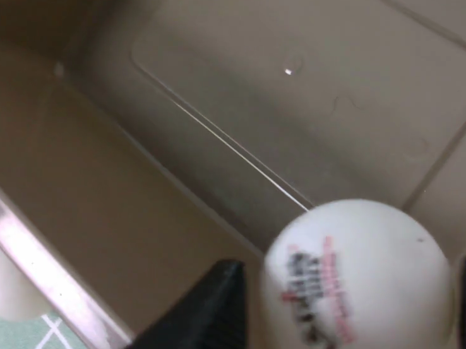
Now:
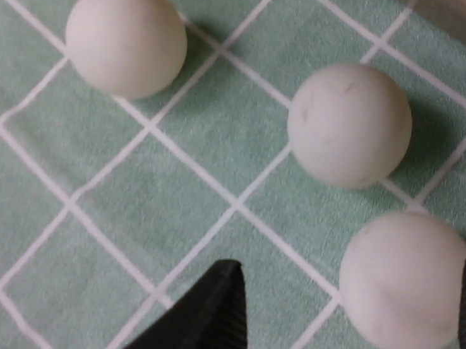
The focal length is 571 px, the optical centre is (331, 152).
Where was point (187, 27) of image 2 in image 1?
hidden
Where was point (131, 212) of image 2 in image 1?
out of view
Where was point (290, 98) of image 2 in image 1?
hidden
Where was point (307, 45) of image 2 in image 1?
hidden
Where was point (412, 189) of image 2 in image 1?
out of view
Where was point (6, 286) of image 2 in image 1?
out of view
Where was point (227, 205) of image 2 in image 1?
out of view
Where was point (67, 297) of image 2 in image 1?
out of view
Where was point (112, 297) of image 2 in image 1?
out of view
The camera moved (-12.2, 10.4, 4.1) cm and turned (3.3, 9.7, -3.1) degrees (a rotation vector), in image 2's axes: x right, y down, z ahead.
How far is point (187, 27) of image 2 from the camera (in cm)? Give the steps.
Match in image 1: hidden, so can't triangulate
Estimated depth: about 23.1 cm
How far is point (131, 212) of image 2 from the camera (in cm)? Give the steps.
Match in image 1: out of view, so can't triangulate
Estimated depth: about 21.0 cm
